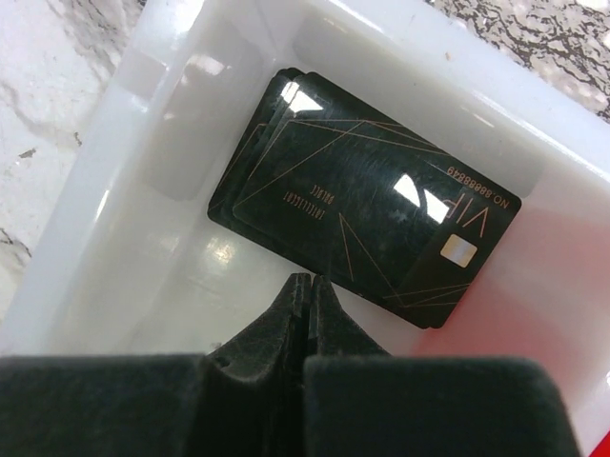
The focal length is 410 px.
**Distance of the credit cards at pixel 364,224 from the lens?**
The camera is separated from the credit cards at pixel 364,224 by 0.141 metres.

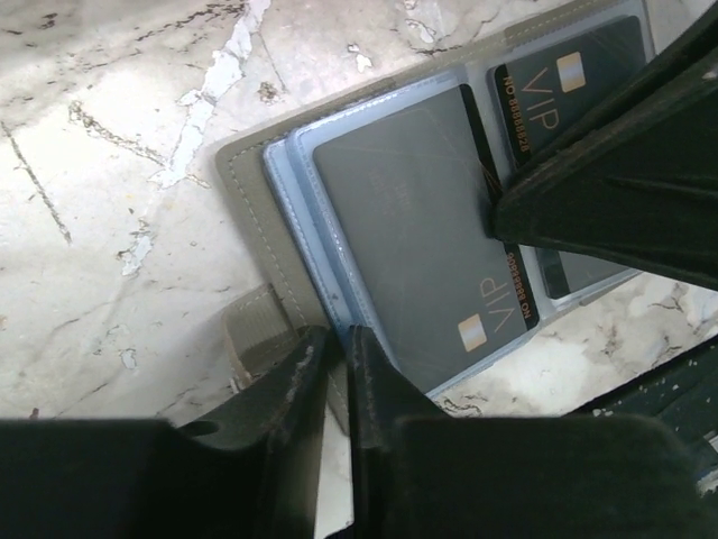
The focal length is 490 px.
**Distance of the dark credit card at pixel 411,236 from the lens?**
The camera is separated from the dark credit card at pixel 411,236 by 0.148 metres.

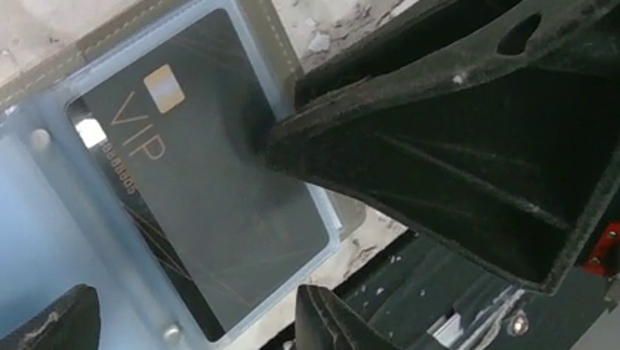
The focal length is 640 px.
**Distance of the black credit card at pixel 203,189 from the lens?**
The camera is separated from the black credit card at pixel 203,189 by 0.184 metres.

